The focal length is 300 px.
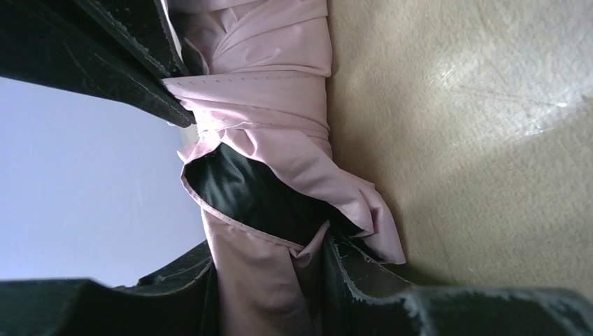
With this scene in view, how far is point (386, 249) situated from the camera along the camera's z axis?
10.1cm

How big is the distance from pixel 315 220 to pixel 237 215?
0.027 metres

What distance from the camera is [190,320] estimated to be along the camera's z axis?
0.061 meters

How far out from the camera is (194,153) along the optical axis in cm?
10.8

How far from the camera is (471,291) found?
33mm

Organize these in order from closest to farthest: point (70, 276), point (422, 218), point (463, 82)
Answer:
1. point (463, 82)
2. point (422, 218)
3. point (70, 276)

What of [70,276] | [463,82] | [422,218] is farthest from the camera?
[70,276]

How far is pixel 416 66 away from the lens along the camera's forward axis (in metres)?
0.081

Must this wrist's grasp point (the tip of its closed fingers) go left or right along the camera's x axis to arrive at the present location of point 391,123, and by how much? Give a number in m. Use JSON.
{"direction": "right", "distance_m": 0.036}

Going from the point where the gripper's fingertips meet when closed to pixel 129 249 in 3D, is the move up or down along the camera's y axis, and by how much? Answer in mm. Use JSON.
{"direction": "down", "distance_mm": 139}

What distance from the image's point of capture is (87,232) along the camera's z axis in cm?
59.7

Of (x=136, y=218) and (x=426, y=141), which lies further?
(x=136, y=218)

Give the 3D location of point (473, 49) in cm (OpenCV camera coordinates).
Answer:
(3.9, -2.7, 6.7)

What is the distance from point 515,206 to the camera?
2.69 inches

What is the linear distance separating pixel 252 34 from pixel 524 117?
8.1 centimetres

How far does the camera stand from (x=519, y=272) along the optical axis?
7.2 cm

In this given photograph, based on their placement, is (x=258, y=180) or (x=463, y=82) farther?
(x=258, y=180)

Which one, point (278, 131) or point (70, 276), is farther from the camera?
point (70, 276)

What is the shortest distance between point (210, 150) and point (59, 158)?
0.714 meters

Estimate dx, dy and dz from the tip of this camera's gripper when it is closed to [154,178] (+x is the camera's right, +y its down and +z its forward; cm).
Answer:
(-32.1, -0.4, 53.1)

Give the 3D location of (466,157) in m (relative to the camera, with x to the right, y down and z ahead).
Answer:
(0.042, -0.003, 0.076)

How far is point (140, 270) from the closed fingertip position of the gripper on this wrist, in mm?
577

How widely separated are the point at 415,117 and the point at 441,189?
0.021 meters

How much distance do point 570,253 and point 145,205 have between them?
0.710 meters

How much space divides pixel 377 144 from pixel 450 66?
0.036m

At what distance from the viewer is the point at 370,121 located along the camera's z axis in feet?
0.337

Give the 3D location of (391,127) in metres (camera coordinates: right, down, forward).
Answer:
(0.029, -0.013, 0.095)
